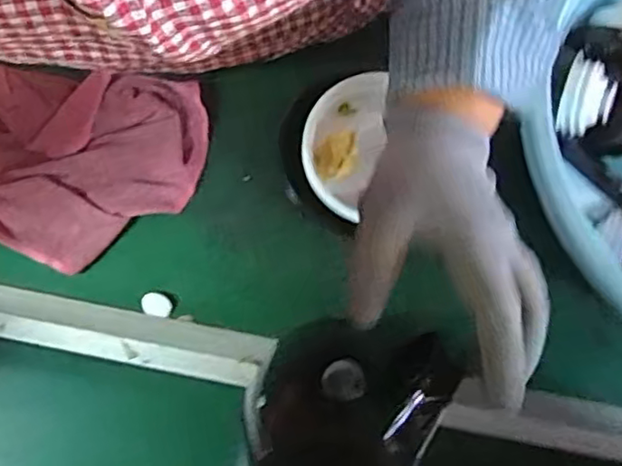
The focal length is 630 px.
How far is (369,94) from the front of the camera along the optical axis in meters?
0.53

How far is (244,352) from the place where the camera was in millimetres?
519

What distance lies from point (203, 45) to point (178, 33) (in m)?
0.03

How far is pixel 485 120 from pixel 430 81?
0.04m

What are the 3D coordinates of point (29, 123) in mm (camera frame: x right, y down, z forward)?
(-246, -97, 553)

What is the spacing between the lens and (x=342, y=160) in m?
0.50

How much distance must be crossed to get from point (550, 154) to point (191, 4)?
25.6cm

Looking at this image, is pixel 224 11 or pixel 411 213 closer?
pixel 224 11

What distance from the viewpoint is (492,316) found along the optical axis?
0.991 feet

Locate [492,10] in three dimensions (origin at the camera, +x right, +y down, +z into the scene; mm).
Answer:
(95, -117, 318)

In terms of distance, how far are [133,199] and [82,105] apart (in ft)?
0.32

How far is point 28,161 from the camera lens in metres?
0.55

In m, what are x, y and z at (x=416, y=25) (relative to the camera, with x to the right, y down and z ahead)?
(0.059, -0.115, 0.338)

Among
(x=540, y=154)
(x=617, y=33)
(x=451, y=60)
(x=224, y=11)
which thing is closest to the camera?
(x=224, y=11)

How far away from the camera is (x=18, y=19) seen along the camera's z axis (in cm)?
29.5

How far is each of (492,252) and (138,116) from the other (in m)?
0.36

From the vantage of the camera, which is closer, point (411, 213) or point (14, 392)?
point (411, 213)

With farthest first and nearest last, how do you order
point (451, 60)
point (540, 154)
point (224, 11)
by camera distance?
1. point (540, 154)
2. point (451, 60)
3. point (224, 11)

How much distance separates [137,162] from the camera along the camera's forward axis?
0.55m

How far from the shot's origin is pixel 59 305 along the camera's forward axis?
53.6 cm

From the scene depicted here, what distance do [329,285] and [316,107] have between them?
15.0 cm

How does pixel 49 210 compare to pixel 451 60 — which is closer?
pixel 451 60

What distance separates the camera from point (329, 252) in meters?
0.54
